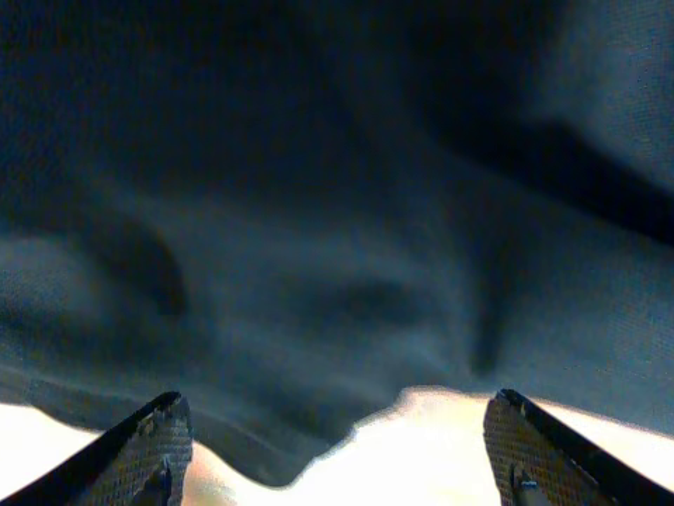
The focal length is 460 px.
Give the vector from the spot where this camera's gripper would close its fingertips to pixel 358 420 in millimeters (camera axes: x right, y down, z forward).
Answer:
(7, 22, 56)

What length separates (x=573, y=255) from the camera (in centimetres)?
12.8

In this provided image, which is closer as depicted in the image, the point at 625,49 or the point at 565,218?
the point at 625,49

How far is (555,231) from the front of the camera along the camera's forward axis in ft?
0.41

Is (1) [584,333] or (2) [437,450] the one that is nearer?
(1) [584,333]

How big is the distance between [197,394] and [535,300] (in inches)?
4.13

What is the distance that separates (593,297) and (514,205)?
39 mm

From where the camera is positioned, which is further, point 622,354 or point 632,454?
point 632,454

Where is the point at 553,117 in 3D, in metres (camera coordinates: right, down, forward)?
(0.053, -0.033, 0.110)

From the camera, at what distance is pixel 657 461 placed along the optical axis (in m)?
0.19

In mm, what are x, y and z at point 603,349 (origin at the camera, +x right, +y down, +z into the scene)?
(83, 30, 140)

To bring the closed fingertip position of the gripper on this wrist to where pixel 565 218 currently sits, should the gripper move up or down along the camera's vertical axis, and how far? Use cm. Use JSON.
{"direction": "up", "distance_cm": 4.3}

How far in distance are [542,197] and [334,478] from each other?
119mm

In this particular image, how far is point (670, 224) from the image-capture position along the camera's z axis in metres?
0.13

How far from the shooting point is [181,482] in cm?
9.0

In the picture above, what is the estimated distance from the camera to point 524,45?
3.88 inches

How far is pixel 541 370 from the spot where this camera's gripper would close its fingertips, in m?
0.08

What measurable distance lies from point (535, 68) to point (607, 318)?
0.08 metres

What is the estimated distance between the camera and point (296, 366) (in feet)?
0.46

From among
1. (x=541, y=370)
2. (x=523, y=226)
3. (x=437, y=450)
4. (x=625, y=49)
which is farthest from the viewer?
(x=437, y=450)

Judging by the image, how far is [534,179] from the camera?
4.68 inches

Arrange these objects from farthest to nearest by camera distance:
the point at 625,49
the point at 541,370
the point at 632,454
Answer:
the point at 632,454 > the point at 541,370 > the point at 625,49

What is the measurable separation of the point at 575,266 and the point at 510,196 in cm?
3.0

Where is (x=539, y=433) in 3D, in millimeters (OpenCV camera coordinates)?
(32, 29, 72)

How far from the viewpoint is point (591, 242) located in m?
0.13

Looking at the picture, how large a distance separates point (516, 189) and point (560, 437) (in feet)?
0.23

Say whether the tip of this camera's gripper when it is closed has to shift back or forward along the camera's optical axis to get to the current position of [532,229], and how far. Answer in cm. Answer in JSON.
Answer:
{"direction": "forward", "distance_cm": 2.9}
